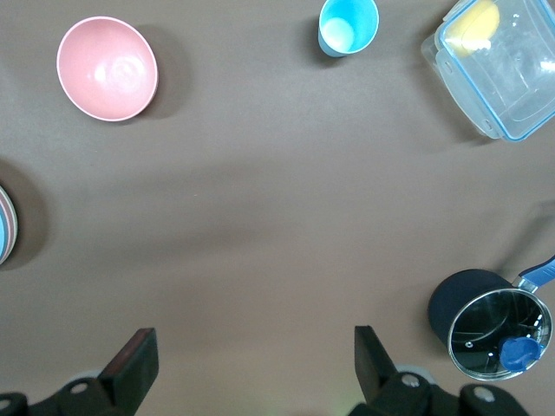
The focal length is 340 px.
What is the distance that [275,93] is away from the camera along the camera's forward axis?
1.720ft

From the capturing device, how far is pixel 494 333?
579mm

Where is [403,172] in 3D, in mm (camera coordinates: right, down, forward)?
(208, -63, 561)

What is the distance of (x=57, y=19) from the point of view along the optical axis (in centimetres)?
49.0

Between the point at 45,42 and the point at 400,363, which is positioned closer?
the point at 45,42

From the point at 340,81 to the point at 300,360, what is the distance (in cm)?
50.9

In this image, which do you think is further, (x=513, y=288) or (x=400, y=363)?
(x=400, y=363)

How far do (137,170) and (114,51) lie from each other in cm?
17.8

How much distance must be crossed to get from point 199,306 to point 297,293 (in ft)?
0.589

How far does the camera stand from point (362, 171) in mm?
558

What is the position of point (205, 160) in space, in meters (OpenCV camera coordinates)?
(-0.121, -0.079, 0.546)

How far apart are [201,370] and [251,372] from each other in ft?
0.318

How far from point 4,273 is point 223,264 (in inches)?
15.07

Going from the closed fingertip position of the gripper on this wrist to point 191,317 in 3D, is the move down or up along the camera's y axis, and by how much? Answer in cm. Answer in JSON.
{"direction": "down", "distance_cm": 13.9}

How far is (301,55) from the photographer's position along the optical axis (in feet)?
1.680

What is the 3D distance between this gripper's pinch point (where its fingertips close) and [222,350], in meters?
0.522

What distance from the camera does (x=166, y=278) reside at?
59.3 centimetres

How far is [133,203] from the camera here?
55.9 cm

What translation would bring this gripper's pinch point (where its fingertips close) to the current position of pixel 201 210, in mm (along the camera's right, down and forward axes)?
(-120, -58, 401)

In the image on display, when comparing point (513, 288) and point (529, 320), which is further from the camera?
point (529, 320)

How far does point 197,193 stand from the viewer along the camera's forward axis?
55.8 centimetres

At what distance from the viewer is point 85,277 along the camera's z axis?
1.932 ft

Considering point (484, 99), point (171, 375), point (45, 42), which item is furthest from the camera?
point (171, 375)

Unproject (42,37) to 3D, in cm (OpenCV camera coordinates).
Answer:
(-35.2, -25.6, 49.5)

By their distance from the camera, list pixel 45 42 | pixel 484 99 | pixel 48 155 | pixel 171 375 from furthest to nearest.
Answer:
pixel 171 375 > pixel 48 155 > pixel 45 42 > pixel 484 99

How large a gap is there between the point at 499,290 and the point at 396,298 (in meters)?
0.164

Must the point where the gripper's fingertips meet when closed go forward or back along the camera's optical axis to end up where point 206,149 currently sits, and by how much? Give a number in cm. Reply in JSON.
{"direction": "forward", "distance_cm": 37.8}
